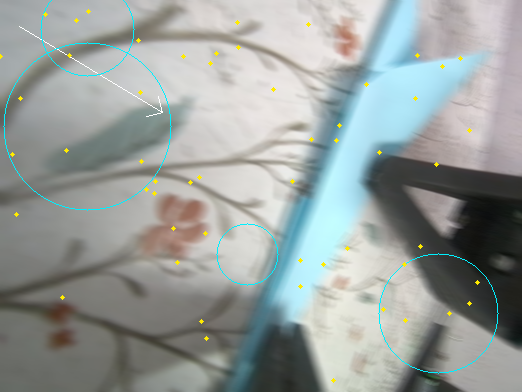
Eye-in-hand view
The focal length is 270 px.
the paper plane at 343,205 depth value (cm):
12
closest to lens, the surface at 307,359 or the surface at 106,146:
surface at 106,146
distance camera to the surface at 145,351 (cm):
7
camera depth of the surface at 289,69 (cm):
8
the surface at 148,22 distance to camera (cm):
5
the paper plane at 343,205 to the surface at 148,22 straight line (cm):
9
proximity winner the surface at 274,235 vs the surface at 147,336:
surface at 147,336
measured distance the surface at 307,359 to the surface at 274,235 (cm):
3
